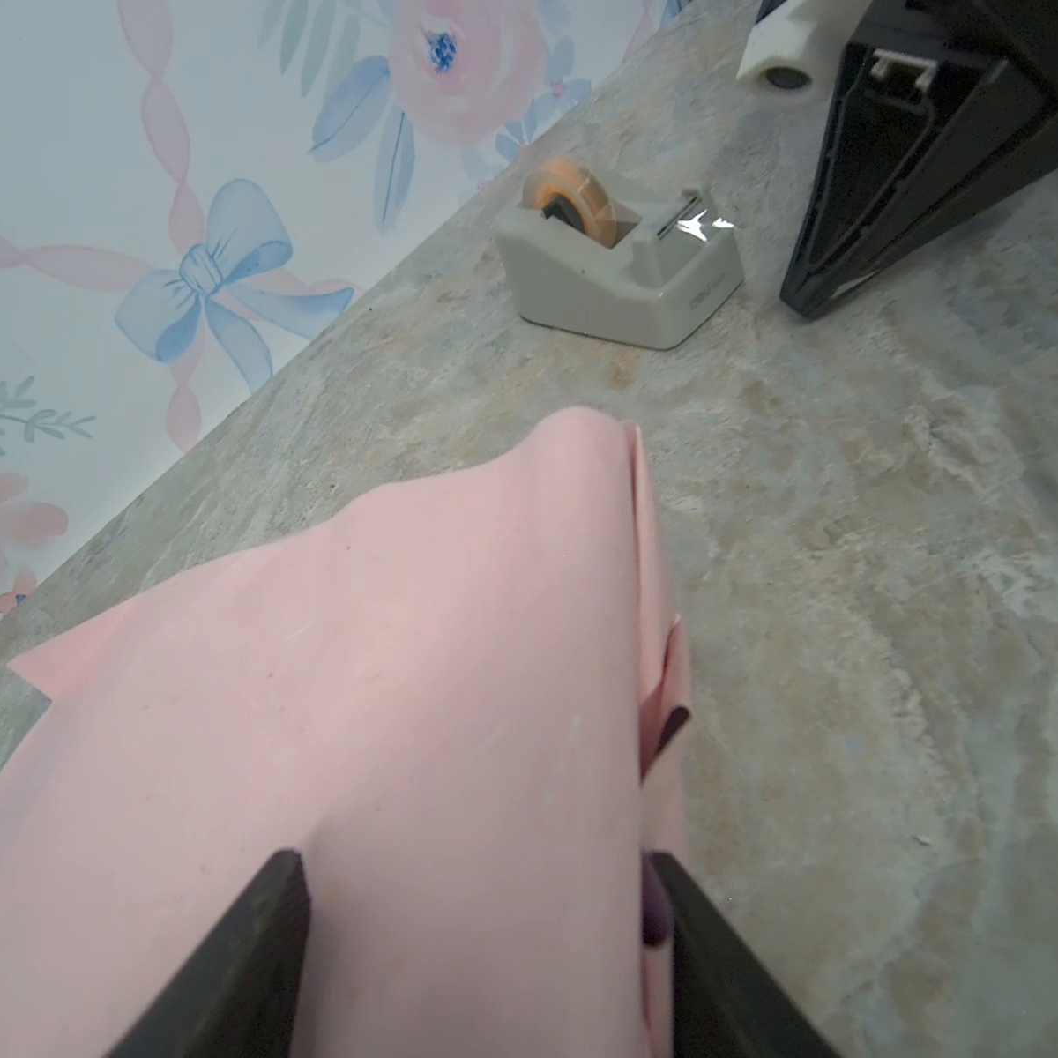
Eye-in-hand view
(1) Would it be a mistake to describe the paper-covered form as being to the right of the grey tape dispenser in this photo?
Solution: yes
(2) If a lamp at the camera lit two equally pale objects, which would get less light, the grey tape dispenser or the paper-covered form?
Solution: the grey tape dispenser
(3) From the camera's view, a person staring at the grey tape dispenser hears 'look at the paper-covered form'. Which way do they turn, right or left?
Solution: left
(4) Counting pixel rows from the top of the image, which of the grey tape dispenser or the paper-covered form has the lower row index?
Solution: the grey tape dispenser
